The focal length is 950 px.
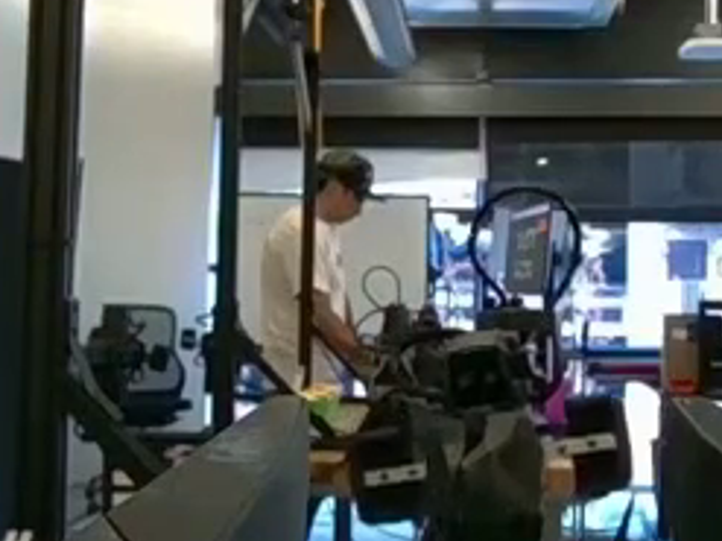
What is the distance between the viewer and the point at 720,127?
447.7cm

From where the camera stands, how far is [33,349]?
0.811 metres

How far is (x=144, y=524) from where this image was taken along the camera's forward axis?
0.074 metres

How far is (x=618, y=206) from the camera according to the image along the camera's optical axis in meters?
4.525

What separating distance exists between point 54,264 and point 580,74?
413.3cm

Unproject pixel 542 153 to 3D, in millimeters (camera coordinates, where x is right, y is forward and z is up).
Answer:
(896, 4615, 572)

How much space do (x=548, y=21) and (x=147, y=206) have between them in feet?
7.228

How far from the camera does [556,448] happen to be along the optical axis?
603mm

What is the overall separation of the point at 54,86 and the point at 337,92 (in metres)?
4.044

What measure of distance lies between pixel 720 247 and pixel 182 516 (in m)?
4.685

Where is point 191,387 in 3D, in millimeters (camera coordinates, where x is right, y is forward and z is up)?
(-507, 2909, -356)

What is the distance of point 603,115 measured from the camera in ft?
15.002

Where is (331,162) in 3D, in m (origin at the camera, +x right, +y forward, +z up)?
(-0.090, 3.190, 0.359)

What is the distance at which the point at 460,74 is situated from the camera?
4700 millimetres

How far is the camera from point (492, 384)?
63.7 cm

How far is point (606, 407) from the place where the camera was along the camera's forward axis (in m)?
0.601

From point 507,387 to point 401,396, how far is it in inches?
2.82
